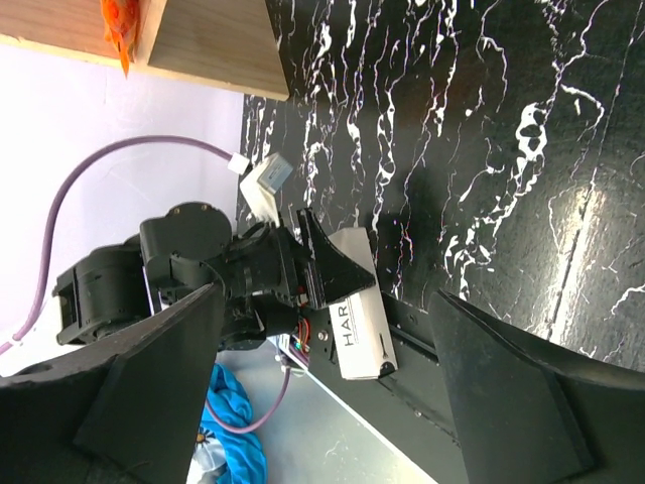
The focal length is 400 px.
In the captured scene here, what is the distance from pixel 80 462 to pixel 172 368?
3.6 cm

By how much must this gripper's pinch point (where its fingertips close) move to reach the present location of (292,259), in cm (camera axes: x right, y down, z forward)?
(-3.0, -0.7, 21.9)

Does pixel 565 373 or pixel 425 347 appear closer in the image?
pixel 565 373

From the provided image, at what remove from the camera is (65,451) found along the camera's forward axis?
0.210 feet

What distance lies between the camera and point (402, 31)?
0.409 meters

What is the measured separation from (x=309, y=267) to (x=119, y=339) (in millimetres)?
282

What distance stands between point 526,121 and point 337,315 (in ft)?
0.908

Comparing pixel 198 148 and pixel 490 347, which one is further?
pixel 198 148

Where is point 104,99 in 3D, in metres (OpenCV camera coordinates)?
(-0.364, -0.241, 0.640)

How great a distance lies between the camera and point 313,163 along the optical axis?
54.6 cm

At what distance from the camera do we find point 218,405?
0.727 m

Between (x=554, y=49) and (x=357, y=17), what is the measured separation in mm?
249

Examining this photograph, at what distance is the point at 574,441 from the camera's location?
0.061 meters

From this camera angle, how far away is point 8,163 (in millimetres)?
592

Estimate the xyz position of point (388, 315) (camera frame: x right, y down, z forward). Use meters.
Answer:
(0.071, 0.079, 0.452)

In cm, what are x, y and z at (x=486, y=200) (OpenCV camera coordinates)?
(14.0, -4.0, 34.4)

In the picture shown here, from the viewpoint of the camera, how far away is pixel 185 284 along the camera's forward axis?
336mm

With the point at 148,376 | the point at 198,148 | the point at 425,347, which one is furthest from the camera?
the point at 198,148

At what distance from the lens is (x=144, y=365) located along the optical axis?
8.9 cm

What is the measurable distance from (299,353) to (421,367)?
9.27 inches

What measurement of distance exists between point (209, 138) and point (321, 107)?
1.053 feet

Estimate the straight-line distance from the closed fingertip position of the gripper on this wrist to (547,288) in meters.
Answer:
0.234

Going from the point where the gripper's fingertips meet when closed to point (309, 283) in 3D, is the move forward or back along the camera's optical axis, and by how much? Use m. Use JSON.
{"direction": "forward", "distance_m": 0.229}

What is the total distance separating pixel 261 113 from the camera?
2.168 ft

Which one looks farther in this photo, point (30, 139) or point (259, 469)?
point (259, 469)

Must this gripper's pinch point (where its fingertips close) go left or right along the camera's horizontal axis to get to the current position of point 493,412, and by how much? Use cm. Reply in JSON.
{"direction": "right", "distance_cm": 4.1}

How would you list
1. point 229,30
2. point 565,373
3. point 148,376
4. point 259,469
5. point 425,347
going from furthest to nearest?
point 259,469, point 229,30, point 425,347, point 148,376, point 565,373
